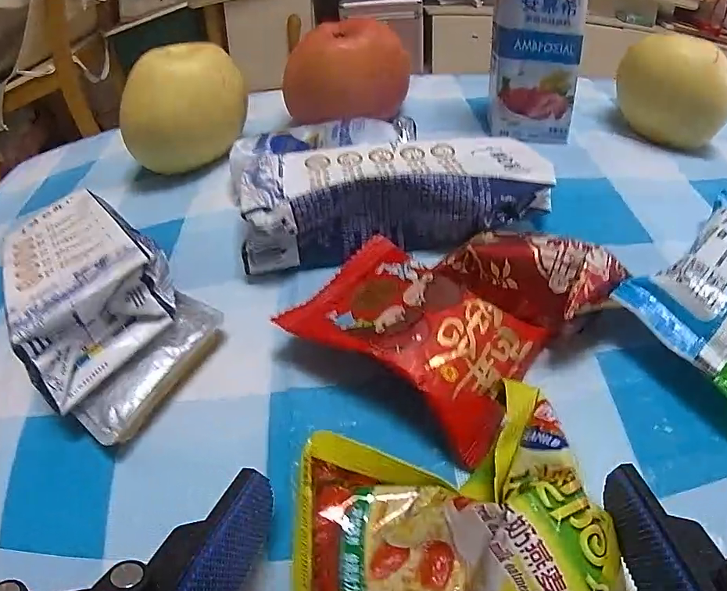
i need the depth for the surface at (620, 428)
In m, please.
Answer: 0.130 m.
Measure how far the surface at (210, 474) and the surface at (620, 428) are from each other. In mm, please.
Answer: 129 mm.
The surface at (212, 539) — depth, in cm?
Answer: 8.4 cm.
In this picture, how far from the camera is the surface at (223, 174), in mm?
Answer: 266 mm.
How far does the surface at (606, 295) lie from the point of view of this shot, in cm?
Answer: 14.5 cm.
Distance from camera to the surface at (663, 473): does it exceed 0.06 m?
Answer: Yep.
